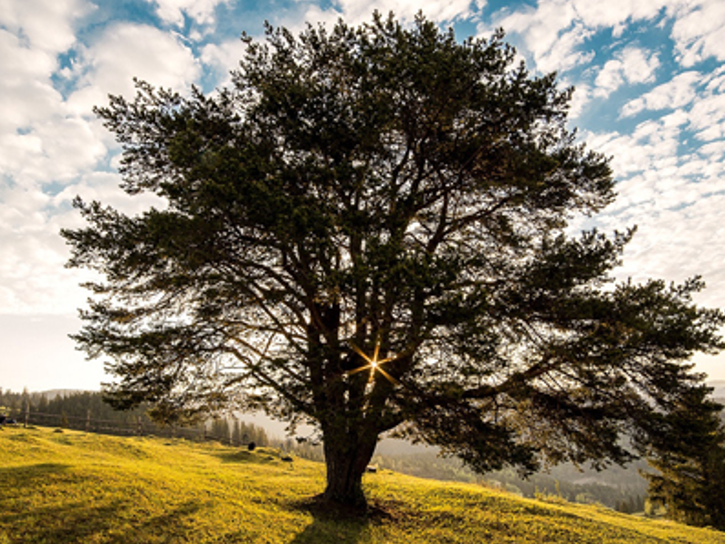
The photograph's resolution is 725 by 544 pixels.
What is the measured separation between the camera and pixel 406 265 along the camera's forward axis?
347 inches

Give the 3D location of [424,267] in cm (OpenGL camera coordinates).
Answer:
(127, 10, -896)

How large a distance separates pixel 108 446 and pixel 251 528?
2345 cm

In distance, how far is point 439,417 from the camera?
35.6 feet

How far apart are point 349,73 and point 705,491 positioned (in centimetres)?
3524

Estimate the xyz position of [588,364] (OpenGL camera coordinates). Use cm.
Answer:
(554, -225, -1068)

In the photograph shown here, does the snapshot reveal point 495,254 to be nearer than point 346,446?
No

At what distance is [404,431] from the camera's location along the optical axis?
11.9 meters

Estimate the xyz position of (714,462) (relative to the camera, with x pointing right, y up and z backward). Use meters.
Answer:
(22.65, -12.24, -27.96)

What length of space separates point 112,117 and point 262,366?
8229 millimetres

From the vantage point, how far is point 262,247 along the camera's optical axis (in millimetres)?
12185

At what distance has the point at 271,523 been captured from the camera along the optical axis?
11.5 metres

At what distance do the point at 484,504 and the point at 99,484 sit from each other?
43.1ft

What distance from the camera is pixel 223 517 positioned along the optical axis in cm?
1131

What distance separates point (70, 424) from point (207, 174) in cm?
5934

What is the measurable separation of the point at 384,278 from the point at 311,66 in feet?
26.5

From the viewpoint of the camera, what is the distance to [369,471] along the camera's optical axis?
3079 centimetres

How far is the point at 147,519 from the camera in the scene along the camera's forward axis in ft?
33.2

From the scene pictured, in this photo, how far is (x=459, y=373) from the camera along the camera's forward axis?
1025 cm

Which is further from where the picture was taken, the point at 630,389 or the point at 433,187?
the point at 433,187

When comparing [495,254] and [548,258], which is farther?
[495,254]
